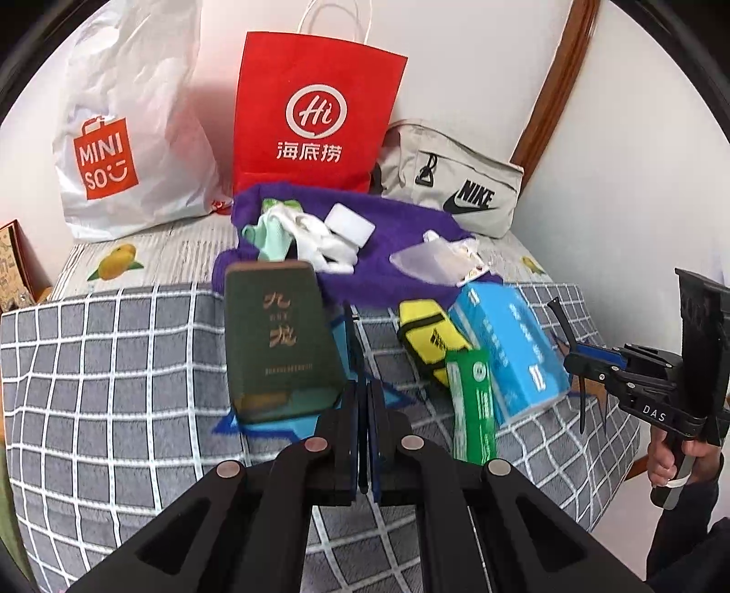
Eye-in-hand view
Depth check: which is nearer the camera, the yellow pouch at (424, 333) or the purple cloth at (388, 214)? the yellow pouch
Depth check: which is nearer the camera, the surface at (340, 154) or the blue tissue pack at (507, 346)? the blue tissue pack at (507, 346)
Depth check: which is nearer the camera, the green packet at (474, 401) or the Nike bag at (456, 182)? the green packet
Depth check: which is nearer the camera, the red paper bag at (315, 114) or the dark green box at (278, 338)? the dark green box
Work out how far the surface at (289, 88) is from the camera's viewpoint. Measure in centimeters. 27.0 centimeters
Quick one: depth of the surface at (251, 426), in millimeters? 198 millimeters
